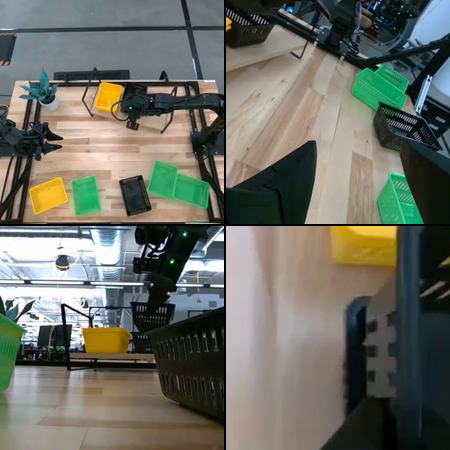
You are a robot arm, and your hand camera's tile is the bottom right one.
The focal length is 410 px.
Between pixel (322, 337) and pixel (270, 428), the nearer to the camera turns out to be pixel (322, 337).
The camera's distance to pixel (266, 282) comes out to 10 in.
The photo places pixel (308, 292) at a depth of 8 in.
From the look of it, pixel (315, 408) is 8 in from the camera.
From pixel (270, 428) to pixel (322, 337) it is 3 in.
